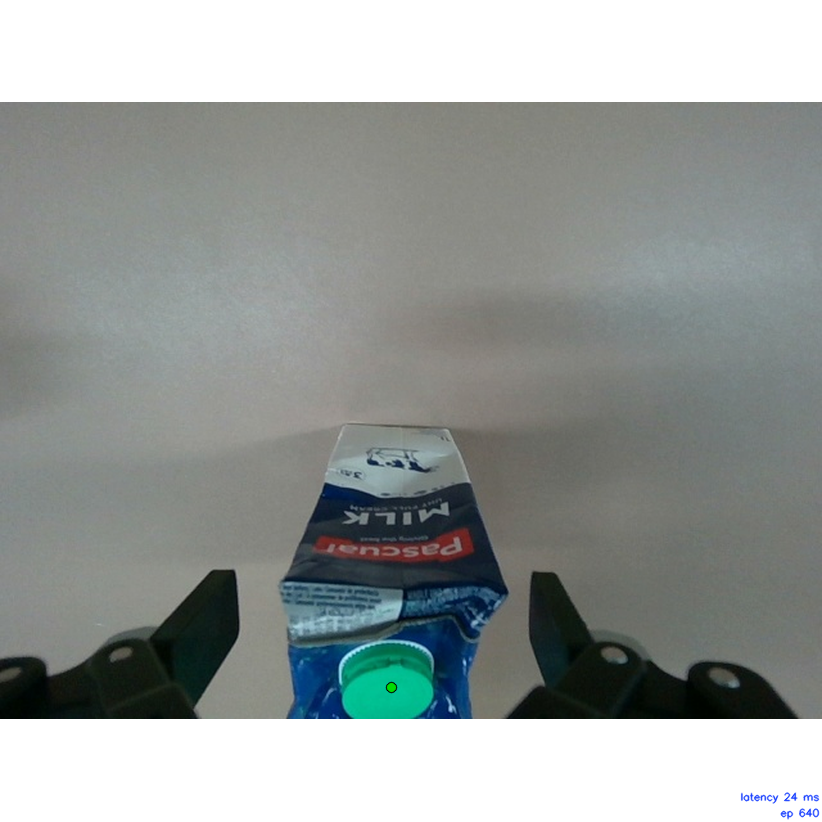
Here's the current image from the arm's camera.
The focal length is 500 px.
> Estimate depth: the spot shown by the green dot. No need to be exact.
15cm or so.
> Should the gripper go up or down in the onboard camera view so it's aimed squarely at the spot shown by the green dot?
Down, in the camera frame.
